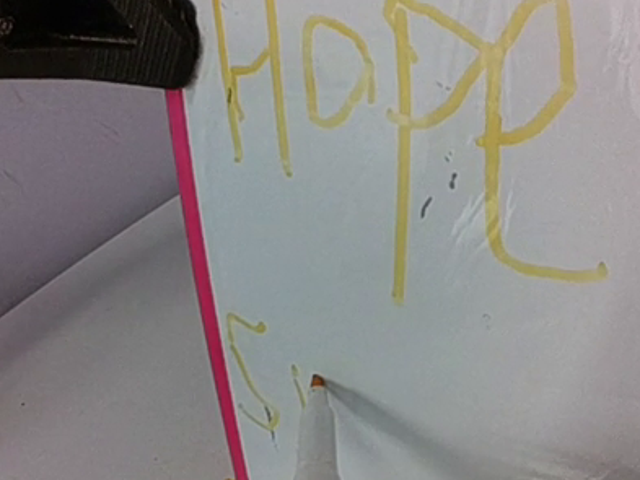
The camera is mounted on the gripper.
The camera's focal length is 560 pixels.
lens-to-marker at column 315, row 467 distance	0.114 m.
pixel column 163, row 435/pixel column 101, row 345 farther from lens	Pixel column 101, row 345.
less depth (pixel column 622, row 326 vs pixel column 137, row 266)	Pixel column 622, row 326.
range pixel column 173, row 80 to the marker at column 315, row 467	0.098 m.
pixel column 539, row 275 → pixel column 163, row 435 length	0.324 m.
